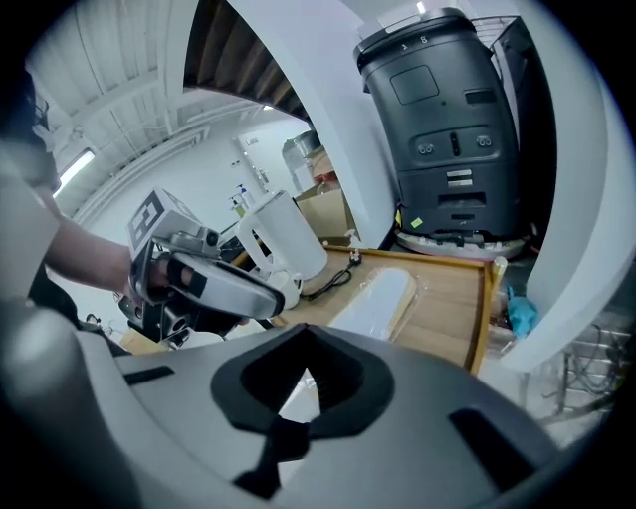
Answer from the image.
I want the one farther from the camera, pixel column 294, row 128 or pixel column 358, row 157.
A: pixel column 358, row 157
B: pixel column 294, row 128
B
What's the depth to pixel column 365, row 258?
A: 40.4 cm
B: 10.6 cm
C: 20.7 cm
A
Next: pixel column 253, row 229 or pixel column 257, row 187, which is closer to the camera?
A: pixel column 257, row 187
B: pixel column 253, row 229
B
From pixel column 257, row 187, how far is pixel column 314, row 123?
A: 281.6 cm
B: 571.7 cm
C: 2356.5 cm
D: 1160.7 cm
A
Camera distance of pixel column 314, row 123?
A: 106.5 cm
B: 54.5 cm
B
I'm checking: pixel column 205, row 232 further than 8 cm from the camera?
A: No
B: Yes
B
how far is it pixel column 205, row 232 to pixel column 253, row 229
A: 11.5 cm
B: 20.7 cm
B
